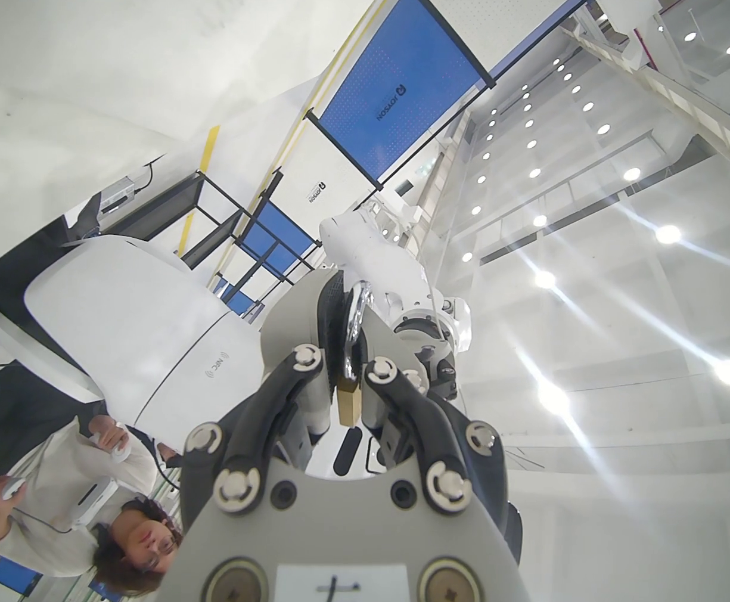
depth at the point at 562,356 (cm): 705
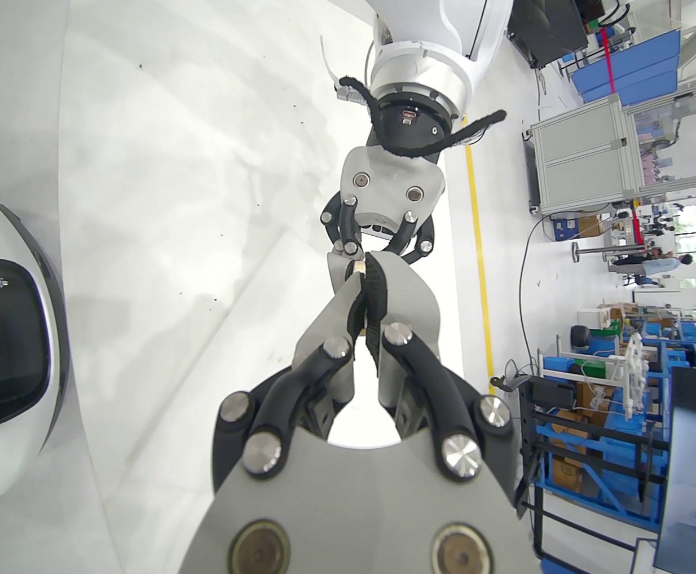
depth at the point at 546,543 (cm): 242
